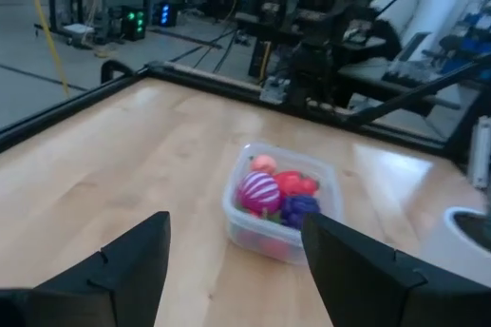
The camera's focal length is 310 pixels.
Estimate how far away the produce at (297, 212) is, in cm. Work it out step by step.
Real size ≈ 4.1 cm
Opposite edges: (281, 212), (319, 212)
Size in pixels = 319 − 281 = 38 px
Depth = focal length × real size / size in pixels = 310 × 4.1 / 38 = 33.4 cm
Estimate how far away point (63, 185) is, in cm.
35.5
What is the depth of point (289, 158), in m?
0.425
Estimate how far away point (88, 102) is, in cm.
54.3
